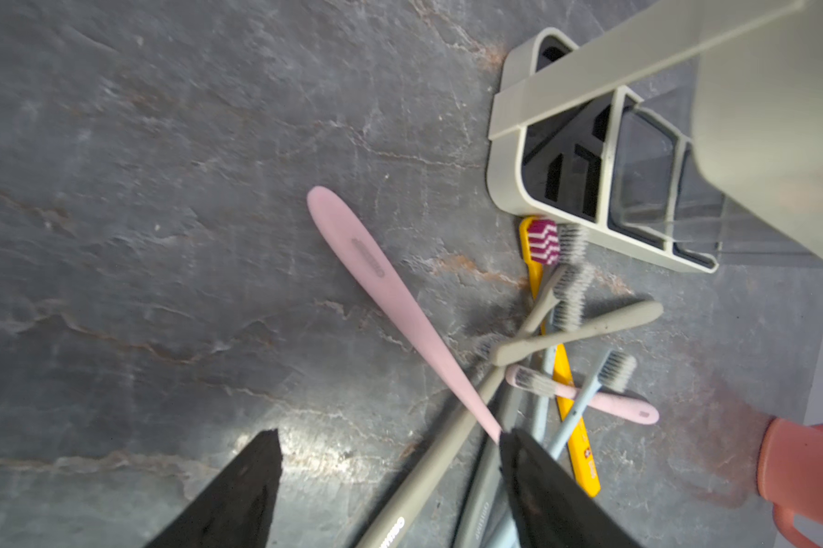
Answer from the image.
Relative to the gripper's current aim, how far over and up or down is the pink toothbrush at pixel x=370, y=273? Use metres.
left: 0.006 m / up: 0.030 m
Measure how far the beige handle at pixel x=430, y=471 is from the gripper's fingertips. Use metres.
0.064 m
How far into the scene is the pink toothbrush at pixel x=370, y=273, counting from the camera? Use metres.
0.127 m
